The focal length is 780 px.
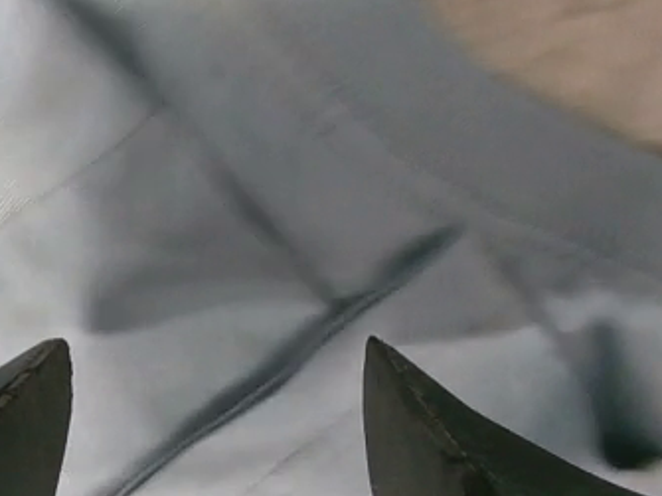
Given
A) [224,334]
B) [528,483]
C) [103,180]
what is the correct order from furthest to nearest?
[224,334] > [103,180] > [528,483]

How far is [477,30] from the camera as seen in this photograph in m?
0.143

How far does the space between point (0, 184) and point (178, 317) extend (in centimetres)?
4.7

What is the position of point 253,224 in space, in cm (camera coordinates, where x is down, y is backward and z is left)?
(-0.5, -15.5, 1.6)

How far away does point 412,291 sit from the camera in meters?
0.169

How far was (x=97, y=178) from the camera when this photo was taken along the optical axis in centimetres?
14.2

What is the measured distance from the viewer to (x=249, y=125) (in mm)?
143

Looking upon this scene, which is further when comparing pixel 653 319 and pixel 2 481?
pixel 653 319

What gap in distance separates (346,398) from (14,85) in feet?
0.324

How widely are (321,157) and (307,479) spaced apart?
0.083m

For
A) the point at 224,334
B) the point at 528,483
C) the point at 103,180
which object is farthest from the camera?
the point at 224,334

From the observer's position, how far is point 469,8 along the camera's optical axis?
14.1 cm

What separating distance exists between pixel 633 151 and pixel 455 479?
0.316 ft

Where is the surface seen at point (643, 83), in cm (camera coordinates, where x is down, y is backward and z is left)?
(-3.0, -15.2, -5.7)

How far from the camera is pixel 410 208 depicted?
157 millimetres

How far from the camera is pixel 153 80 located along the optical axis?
13.5 cm

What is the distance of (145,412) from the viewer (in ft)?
0.568

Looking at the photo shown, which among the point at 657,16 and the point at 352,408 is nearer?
the point at 657,16

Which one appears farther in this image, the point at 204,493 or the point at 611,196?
the point at 204,493

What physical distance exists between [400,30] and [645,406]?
0.110 meters

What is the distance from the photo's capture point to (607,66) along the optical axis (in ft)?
0.490

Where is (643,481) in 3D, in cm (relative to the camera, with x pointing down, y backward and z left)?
(5.8, -20.1, -7.7)

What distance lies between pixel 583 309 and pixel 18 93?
125 mm
